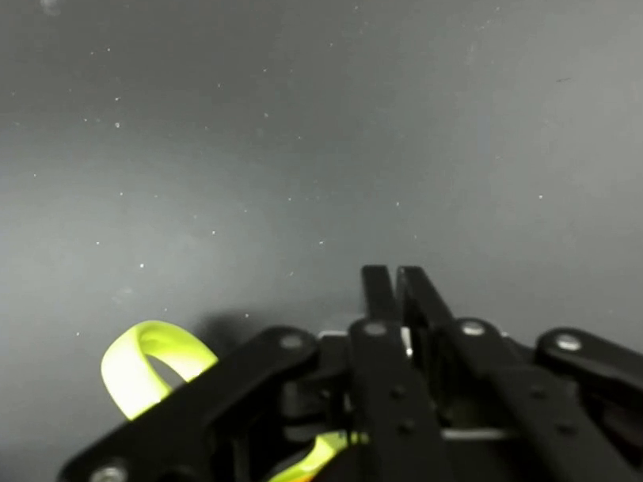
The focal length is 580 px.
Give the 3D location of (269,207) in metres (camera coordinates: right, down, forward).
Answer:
(-0.025, -0.016, 0.276)

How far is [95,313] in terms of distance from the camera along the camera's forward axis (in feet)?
0.927

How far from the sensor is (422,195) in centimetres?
27.1

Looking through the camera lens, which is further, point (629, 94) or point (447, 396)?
point (629, 94)

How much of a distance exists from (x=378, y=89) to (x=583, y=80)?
9.1 centimetres

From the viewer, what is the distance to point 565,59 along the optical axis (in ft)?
0.876

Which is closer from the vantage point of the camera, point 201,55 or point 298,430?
point 298,430

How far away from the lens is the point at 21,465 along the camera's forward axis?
0.935ft

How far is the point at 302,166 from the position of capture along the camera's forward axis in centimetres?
27.5

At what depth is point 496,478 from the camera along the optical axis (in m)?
0.089

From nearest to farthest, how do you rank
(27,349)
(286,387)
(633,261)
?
(286,387)
(633,261)
(27,349)

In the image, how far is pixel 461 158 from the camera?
10.64 inches

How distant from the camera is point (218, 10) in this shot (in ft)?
0.913

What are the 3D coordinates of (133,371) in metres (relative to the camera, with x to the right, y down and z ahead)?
(-0.064, 0.044, 0.193)

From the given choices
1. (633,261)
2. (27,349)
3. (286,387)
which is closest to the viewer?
(286,387)

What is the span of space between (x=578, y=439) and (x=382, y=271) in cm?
7.9

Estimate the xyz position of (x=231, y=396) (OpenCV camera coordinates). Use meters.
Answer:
(-0.016, 0.028, 0.102)

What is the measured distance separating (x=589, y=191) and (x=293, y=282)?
0.458 ft

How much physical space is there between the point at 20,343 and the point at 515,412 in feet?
0.870

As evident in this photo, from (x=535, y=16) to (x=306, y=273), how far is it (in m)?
0.156

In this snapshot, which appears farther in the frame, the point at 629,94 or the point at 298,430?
the point at 629,94

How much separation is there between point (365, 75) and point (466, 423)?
0.193 meters

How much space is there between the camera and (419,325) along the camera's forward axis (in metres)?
0.149
